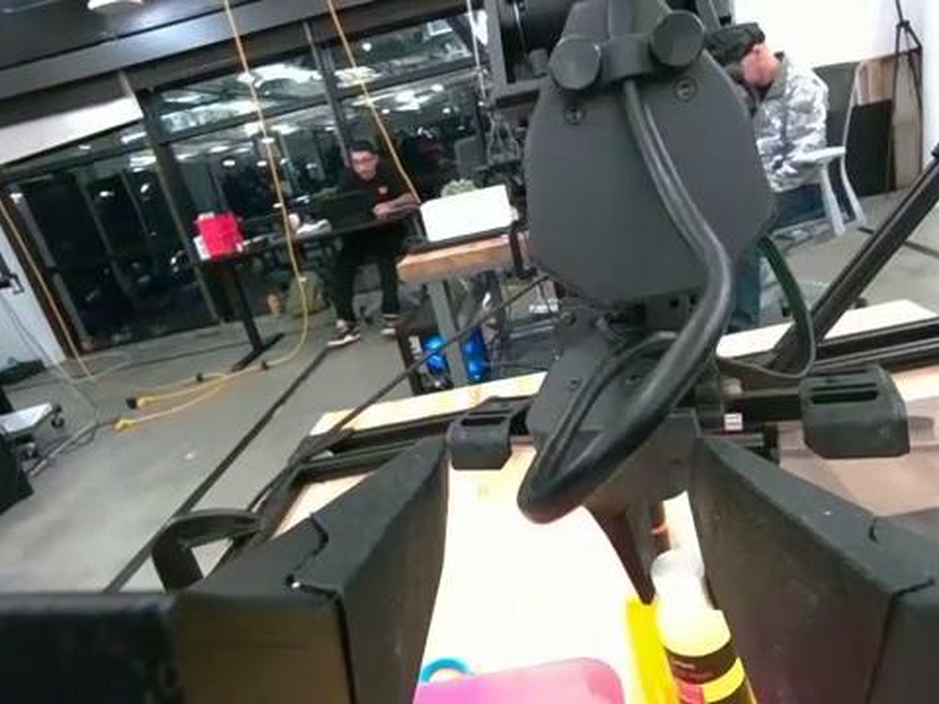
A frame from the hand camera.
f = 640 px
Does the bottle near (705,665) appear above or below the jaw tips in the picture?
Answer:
The bottle near (705,665) appears below the jaw tips in the picture.
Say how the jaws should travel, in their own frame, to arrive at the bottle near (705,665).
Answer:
Travel 0.073m to the right, 0.171m down and 0.123m forward.
